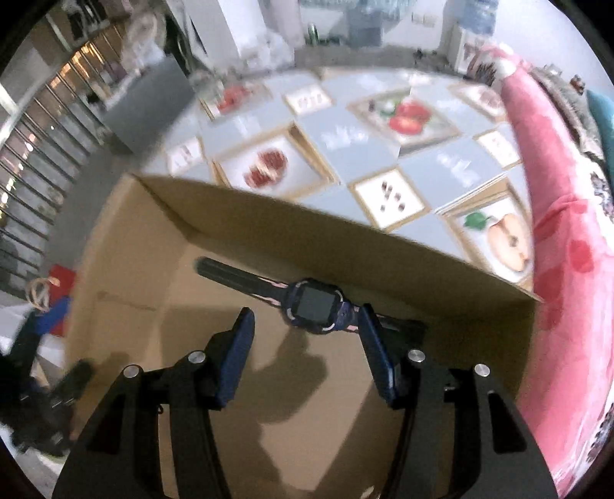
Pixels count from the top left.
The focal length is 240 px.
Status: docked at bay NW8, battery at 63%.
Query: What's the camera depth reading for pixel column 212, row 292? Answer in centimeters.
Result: 22.9cm
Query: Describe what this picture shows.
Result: A dark wristwatch lies in an open cardboard box between two black gripper fingers, with a food-patterned surface and pink flowered fabric nearby.
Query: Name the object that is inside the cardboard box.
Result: a dark wristwatch
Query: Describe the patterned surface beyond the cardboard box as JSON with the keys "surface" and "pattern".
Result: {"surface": "flat, tile-patterned covering", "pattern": "framed pictures of fruit and other food"}
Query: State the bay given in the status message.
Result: NW8
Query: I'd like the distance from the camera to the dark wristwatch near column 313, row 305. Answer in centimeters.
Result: 19.5cm
